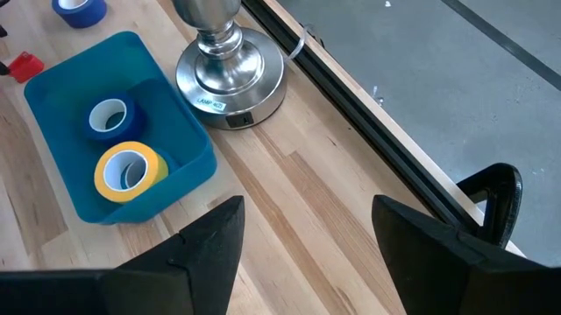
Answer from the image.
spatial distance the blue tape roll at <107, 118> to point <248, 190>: 7.8 inches
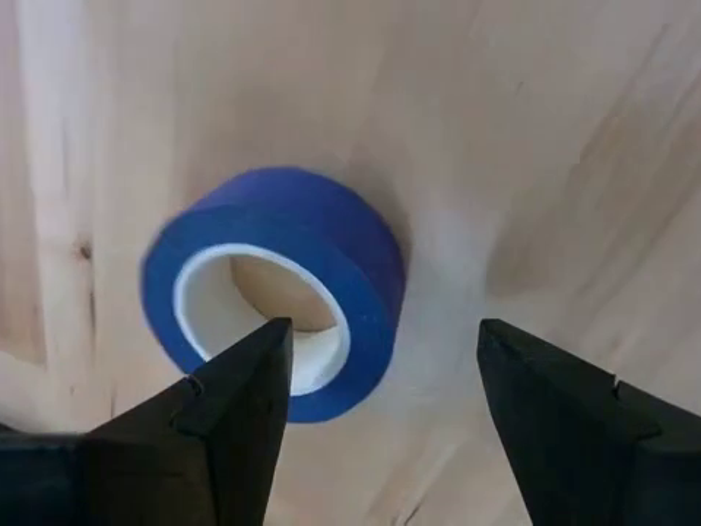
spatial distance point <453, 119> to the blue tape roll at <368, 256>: 1.3 inches
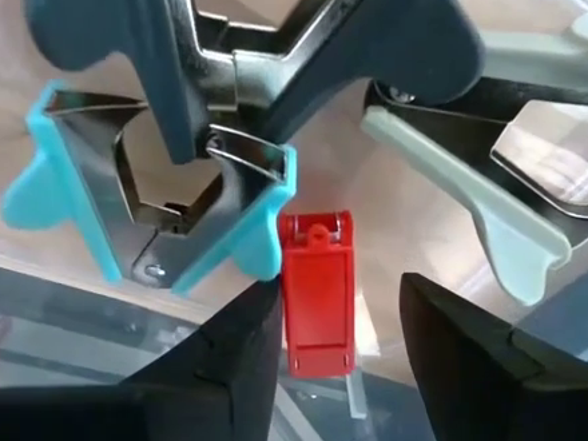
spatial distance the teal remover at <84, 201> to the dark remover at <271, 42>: 1.8 inches
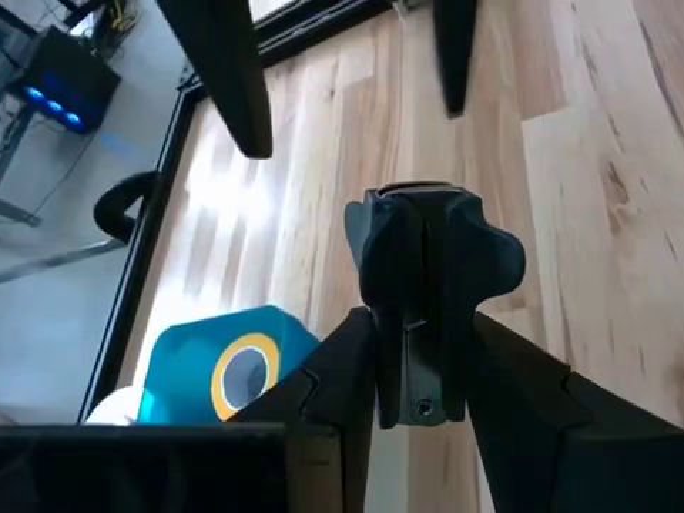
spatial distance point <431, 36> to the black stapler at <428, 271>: 15.9 inches
